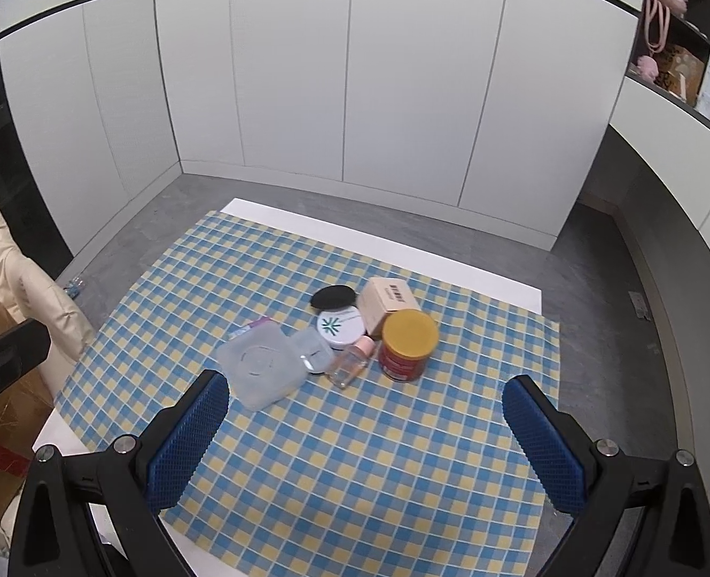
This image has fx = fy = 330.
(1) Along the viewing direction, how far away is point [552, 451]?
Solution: roughly 6.8cm
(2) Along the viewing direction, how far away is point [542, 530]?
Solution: roughly 54.5cm
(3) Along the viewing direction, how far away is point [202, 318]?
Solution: roughly 38.8cm
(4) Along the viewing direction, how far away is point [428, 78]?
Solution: roughly 87.9cm
